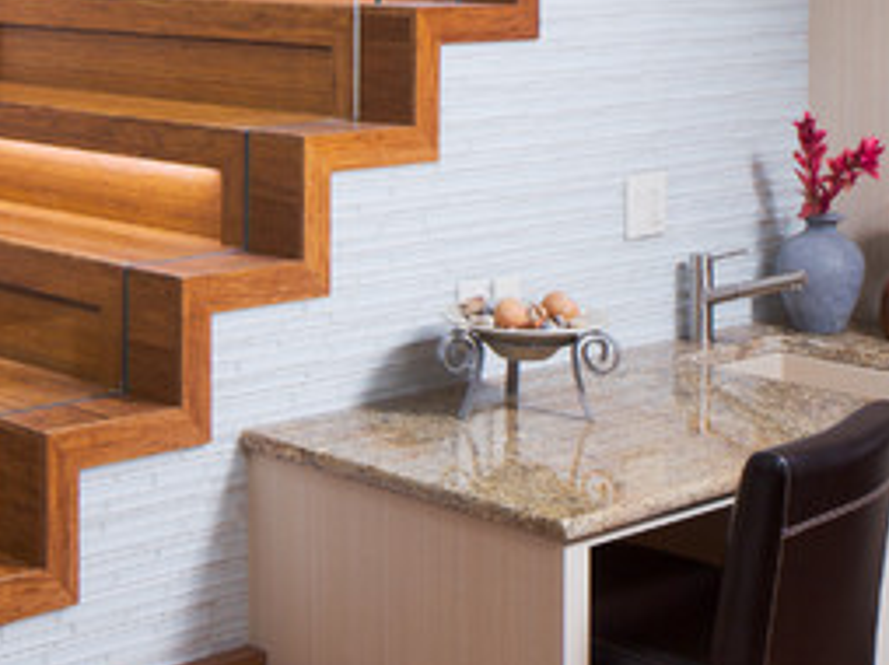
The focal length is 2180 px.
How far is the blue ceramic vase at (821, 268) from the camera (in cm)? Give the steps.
Endpoints: (821, 216), (821, 335)
True span: about 20.0 cm
Span in the image = 335 - 216 = 119 px
Distance from the camera = focal length * true span / span in the image = 2180 * 20.0 / 119 = 366.4 cm
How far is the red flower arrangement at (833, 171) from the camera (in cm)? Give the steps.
Endpoints: (810, 109), (810, 220)
True span: about 18.9 cm
Span in the image = 220 - 109 = 111 px
Distance from the camera = focal length * true span / span in the image = 2180 * 18.9 / 111 = 371.2 cm
